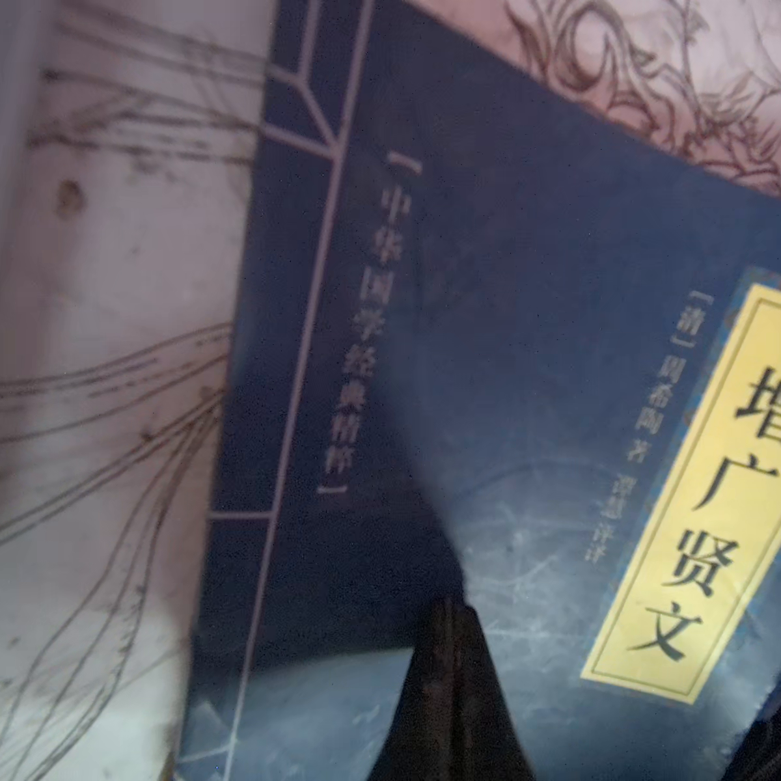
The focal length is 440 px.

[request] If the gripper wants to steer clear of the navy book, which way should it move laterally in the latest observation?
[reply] left
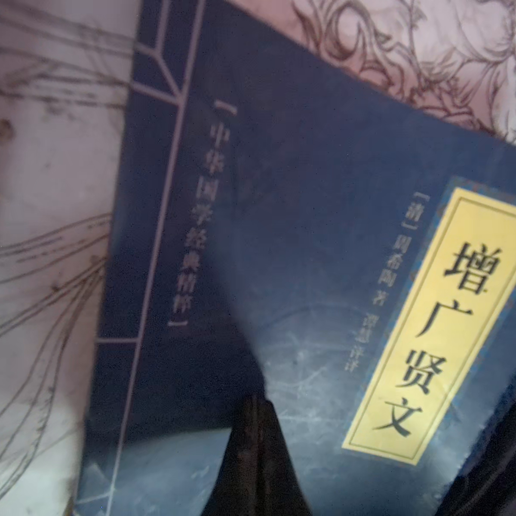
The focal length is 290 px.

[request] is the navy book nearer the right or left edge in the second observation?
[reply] right
